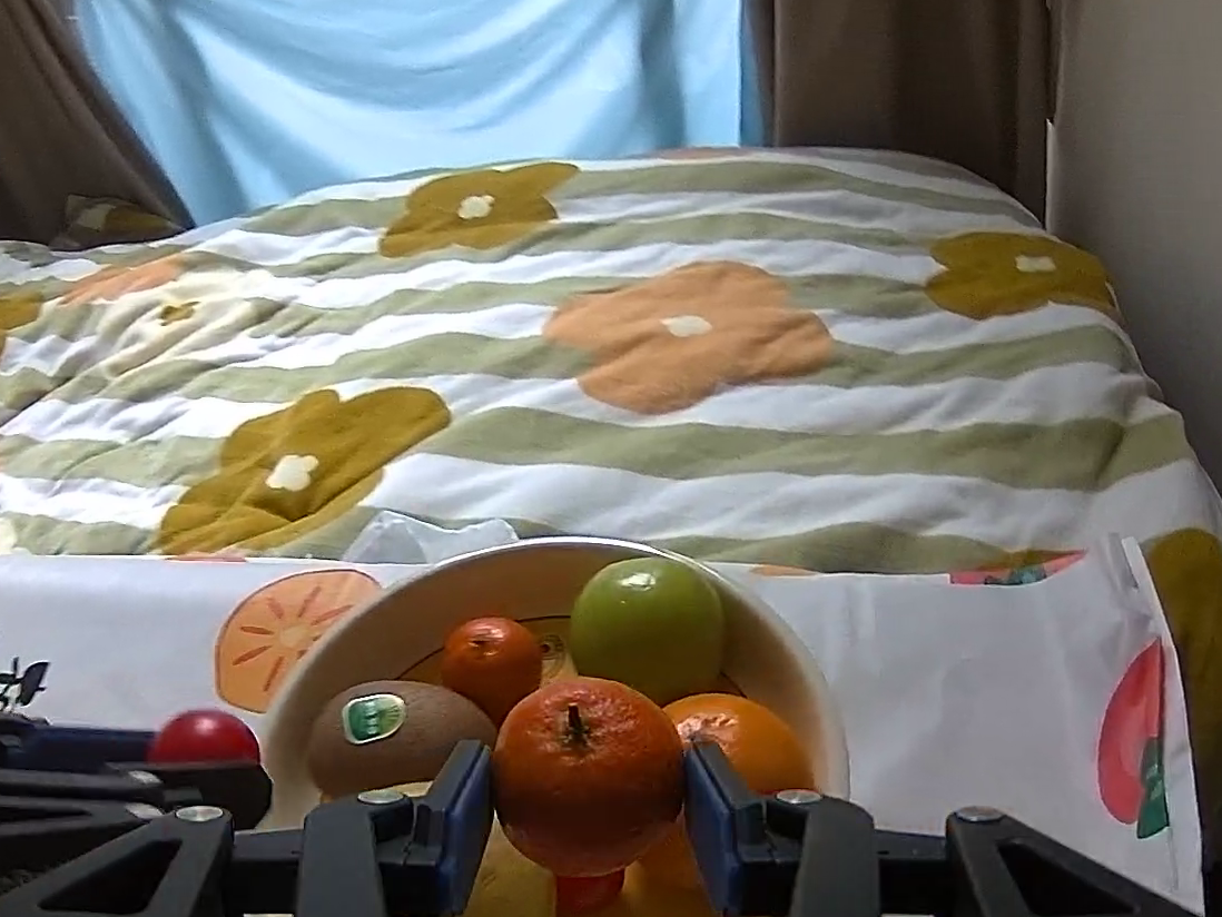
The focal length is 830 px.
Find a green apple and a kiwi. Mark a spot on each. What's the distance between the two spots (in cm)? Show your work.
Green apple: pixel (648, 625), depth ~ 26.5 cm
Kiwi: pixel (388, 731), depth ~ 25.5 cm
Difference across the image ~ 8.9 cm
Depth difference = 26.5 - 25.5 = 1.0 cm
Distance = sqrt(difference across the image**2 + depth difference**2) = sqrt(8.9**2 + 1.0**2) = 9.0 cm
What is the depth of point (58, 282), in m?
1.143
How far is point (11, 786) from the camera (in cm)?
13.0
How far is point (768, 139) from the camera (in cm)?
126.1
